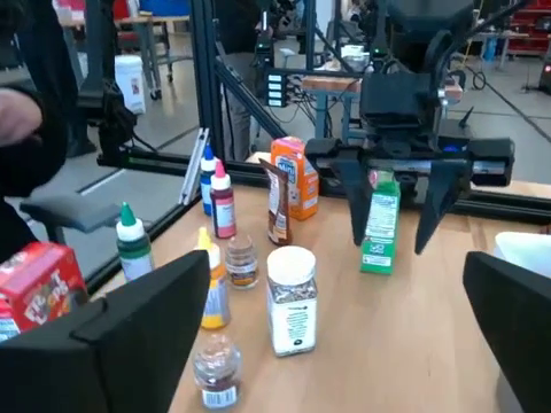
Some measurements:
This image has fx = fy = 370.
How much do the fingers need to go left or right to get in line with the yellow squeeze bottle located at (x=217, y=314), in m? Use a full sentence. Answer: The sideways correction needed to align the end effector with the yellow squeeze bottle located at (x=217, y=314) is 0.105 m left.
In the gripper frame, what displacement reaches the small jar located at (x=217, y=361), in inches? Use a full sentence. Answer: Move the gripper 3.3 in left, 6.8 in down and 5.6 in forward.
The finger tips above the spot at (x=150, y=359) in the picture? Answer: Yes.
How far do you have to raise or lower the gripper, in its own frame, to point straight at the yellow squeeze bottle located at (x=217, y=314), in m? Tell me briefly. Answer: It's 0.195 m down.
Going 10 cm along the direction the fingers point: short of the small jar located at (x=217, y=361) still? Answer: Yes.
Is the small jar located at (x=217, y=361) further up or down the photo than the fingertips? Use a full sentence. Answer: The small jar located at (x=217, y=361) is further down in the photo.
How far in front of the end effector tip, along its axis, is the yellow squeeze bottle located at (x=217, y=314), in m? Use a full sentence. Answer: Projected onto the approach axis, the distance from the fingertips to the yellow squeeze bottle located at (x=217, y=314) comes to 0.234 m.
